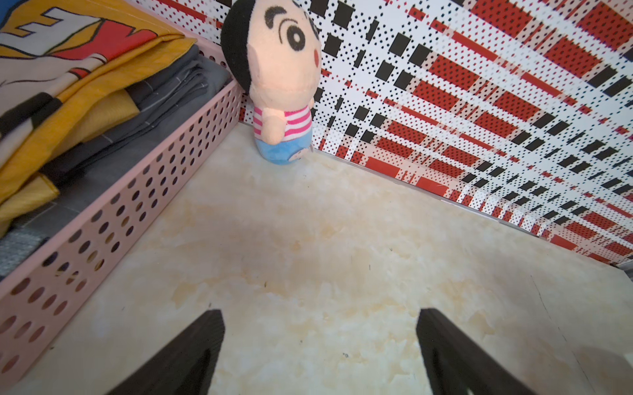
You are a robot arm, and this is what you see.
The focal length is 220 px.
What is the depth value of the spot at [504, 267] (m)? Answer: Maybe 0.379m.
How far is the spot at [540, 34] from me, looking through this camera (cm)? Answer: About 26.6cm.
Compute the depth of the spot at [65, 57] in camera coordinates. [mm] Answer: 175mm.
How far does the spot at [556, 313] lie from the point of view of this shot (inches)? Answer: About 14.1in from the camera.
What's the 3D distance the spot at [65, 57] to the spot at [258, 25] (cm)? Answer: Somewhere around 15.4cm.
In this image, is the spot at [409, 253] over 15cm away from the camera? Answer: yes
